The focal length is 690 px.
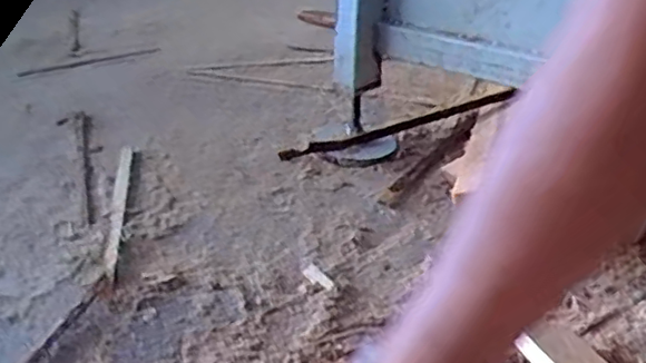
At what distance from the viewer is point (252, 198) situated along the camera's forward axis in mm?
843

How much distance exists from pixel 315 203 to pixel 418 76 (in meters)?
0.42

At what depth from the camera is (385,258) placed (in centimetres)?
72.7

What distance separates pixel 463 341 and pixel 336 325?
1.129 feet

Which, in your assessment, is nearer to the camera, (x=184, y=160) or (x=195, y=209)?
(x=195, y=209)

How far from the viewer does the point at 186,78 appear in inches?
49.73

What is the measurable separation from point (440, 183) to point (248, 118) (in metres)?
0.35

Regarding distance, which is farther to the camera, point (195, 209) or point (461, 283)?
point (195, 209)

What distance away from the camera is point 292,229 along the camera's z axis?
30.48 inches

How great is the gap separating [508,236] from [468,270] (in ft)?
0.07

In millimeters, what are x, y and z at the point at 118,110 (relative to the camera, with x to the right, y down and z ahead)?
(-317, -110, 1064)

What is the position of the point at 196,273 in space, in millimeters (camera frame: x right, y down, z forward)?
(-128, 93, 695)

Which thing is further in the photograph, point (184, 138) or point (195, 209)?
point (184, 138)

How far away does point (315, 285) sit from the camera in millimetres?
669

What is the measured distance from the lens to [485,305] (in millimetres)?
281

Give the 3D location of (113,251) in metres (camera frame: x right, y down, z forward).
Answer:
(-0.220, 0.073, 0.720)

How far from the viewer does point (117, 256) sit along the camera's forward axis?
2.323ft

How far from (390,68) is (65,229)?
613 mm

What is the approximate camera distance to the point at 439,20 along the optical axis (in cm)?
82.4

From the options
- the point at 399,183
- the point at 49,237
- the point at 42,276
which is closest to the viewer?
the point at 42,276

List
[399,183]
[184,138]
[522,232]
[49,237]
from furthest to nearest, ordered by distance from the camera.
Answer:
[184,138] → [399,183] → [49,237] → [522,232]

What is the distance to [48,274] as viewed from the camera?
69.1cm

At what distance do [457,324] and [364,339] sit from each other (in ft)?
1.12
